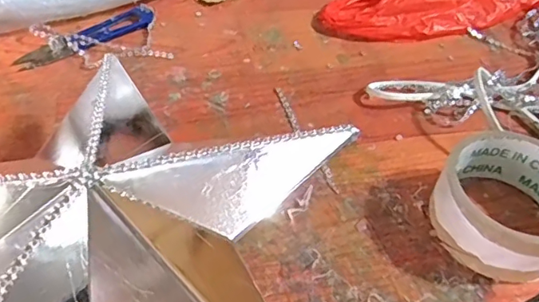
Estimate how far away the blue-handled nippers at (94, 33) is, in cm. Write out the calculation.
Edges: (12, 64), (154, 12)
Real size ≈ 12.6 cm
Size in pixels = √((154 - 12)² + (64 - 12)²) = 151 px
Focal length ≈ 520 px
Depth = focal length × real size / size in pixels = 520 × 12.6 / 151 = 43.4 cm
